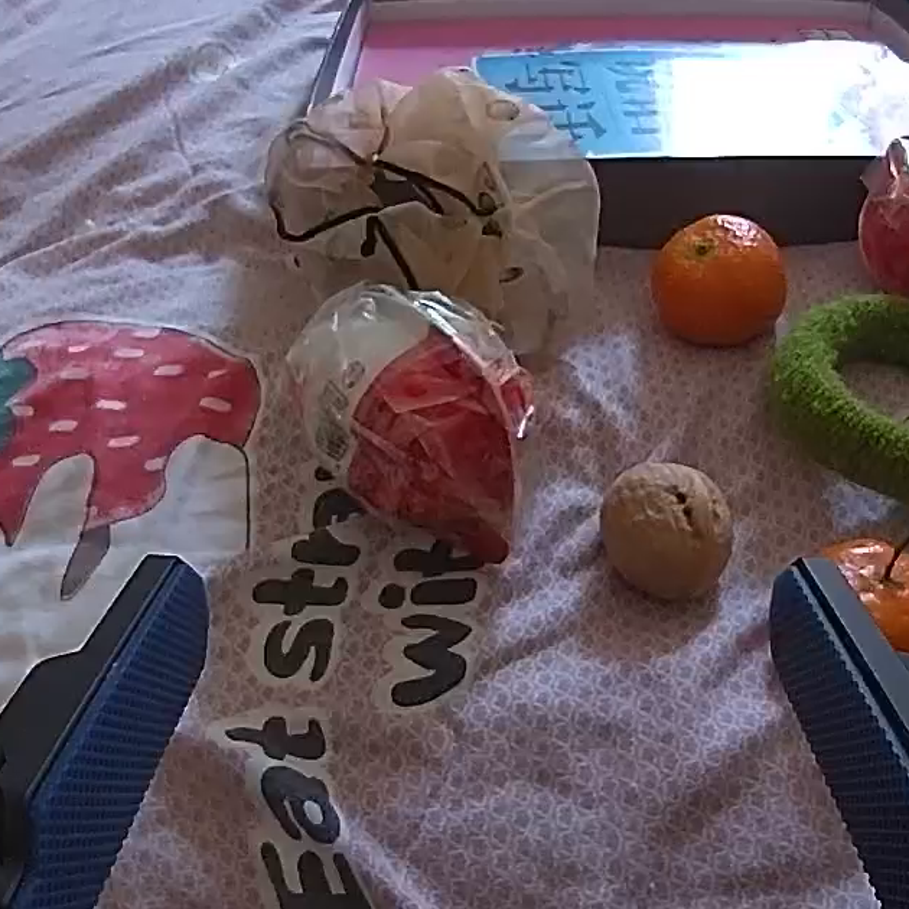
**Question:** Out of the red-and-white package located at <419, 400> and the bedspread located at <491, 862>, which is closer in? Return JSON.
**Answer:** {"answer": "bedspread"}

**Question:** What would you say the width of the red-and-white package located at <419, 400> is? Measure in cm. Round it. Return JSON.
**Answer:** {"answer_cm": 6}

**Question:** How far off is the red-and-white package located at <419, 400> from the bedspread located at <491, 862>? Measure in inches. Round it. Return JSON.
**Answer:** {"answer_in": 4}

